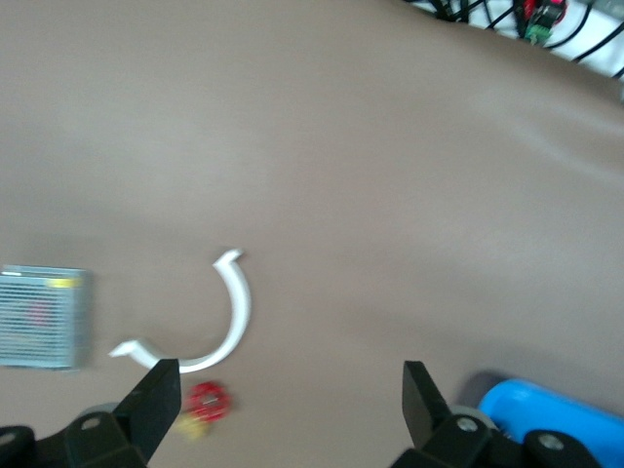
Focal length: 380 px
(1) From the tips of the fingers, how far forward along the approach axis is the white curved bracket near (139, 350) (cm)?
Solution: 29.6 cm
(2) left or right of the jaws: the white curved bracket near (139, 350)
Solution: left
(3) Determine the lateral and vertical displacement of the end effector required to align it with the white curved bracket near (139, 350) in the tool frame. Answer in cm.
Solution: left: 20.9 cm, down: 10.4 cm
